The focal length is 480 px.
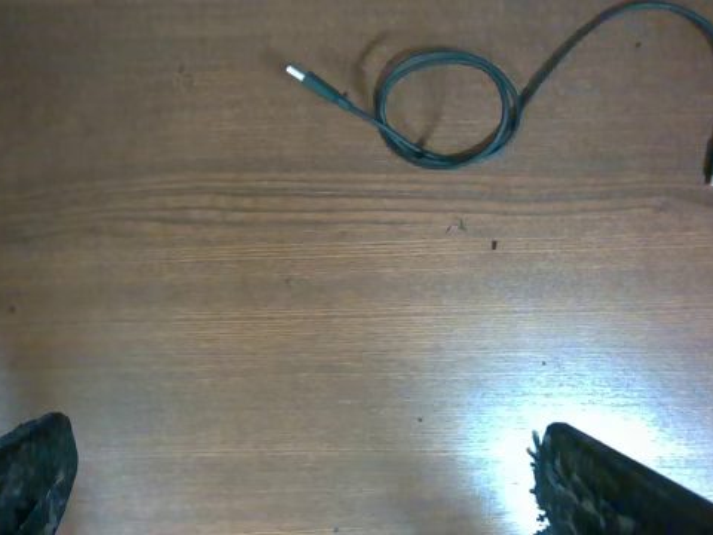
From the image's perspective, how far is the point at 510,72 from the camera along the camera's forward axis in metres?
0.36

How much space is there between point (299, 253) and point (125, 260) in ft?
0.42

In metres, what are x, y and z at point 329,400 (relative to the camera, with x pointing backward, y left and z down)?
(-0.357, 0.021, 0.099)

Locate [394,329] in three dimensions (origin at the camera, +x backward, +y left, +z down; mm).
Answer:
(-359, -27, 45)

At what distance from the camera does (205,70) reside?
33.9 cm

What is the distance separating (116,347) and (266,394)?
4.59 inches

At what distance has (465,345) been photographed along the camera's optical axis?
36.5 cm

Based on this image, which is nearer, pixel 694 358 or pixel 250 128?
pixel 250 128

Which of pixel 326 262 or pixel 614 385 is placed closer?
pixel 326 262

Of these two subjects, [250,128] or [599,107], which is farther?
[599,107]

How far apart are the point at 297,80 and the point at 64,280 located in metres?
0.23

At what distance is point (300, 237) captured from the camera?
35.0 centimetres

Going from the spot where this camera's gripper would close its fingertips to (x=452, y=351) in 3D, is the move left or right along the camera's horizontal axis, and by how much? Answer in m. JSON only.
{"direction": "right", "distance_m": 0.079}

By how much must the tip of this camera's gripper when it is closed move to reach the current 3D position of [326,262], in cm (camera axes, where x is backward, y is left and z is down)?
(-25.8, 1.4, -3.9)

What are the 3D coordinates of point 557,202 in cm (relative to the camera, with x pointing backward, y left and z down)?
(-36.7, -14.6, -4.7)

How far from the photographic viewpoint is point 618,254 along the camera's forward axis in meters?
0.37

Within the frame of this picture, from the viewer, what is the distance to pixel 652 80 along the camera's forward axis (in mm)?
370

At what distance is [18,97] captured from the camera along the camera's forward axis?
0.33m

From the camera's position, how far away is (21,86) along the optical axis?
1.074ft

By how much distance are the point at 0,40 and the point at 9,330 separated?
0.21m

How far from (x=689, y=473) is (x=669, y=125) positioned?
0.853ft

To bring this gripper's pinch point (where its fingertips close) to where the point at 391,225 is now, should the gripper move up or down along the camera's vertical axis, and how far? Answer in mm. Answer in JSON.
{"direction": "up", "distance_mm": 66}

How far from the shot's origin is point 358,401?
0.36 metres

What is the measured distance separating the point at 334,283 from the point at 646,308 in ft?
0.76

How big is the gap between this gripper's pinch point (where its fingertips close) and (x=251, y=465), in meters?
0.29
